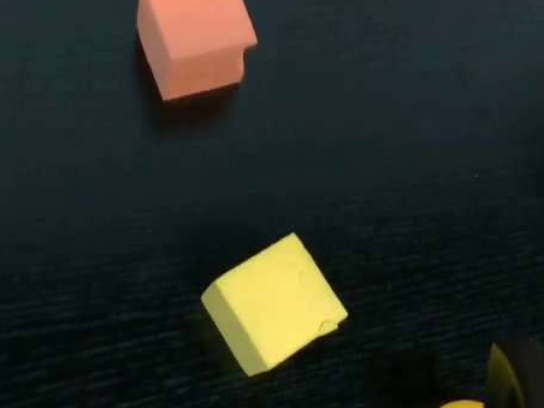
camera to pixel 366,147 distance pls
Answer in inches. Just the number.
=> 13.0
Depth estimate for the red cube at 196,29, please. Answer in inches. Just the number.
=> 11.3
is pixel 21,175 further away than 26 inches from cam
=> no
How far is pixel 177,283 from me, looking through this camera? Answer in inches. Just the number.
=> 11.4
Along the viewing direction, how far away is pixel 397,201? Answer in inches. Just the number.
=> 12.8
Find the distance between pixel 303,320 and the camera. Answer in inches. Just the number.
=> 10.2
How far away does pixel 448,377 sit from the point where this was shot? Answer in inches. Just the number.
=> 11.9
